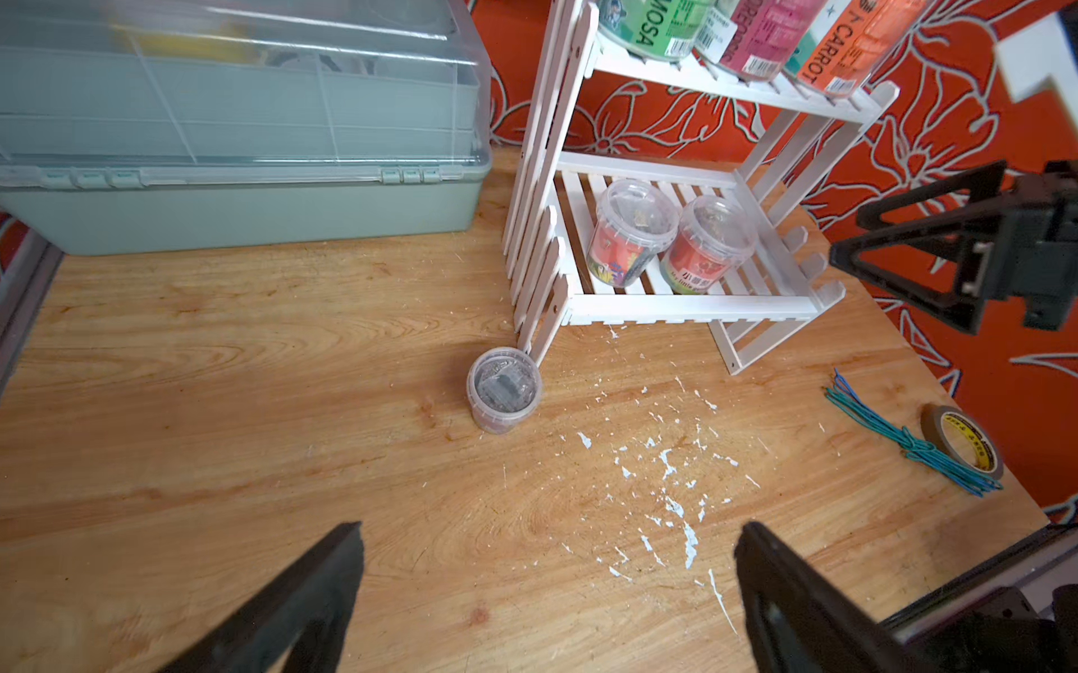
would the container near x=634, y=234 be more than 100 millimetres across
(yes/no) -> no
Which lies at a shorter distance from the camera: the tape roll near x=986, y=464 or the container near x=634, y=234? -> container
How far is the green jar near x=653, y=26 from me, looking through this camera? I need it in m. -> 0.248
